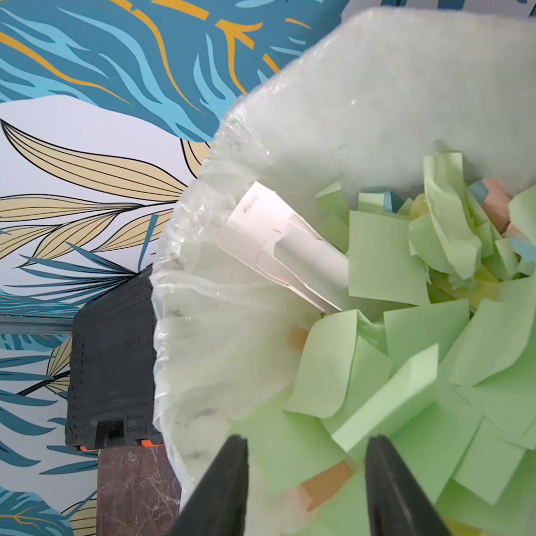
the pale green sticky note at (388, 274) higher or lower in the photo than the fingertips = higher
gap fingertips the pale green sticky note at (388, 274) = 13.6 cm
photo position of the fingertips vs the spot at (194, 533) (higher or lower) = higher
